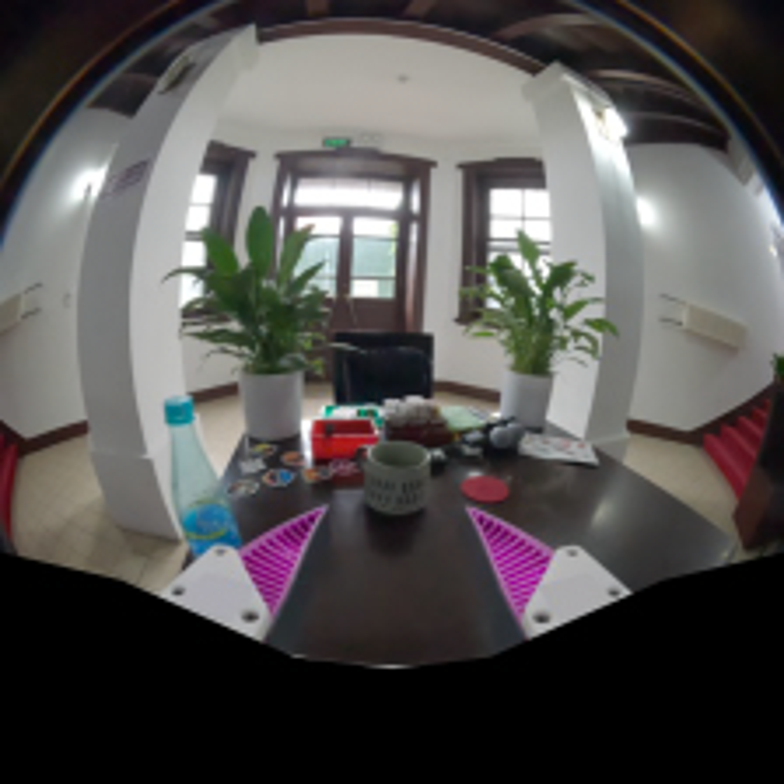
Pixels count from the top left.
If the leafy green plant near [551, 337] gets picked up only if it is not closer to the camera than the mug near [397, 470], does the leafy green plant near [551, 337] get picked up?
yes
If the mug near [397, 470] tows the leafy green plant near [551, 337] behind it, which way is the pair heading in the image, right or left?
left
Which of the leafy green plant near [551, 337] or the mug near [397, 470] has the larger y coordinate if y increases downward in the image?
the mug
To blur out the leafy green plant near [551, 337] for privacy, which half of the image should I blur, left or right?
right
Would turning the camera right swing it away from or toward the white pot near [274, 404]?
away from
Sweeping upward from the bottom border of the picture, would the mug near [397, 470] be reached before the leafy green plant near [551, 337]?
yes
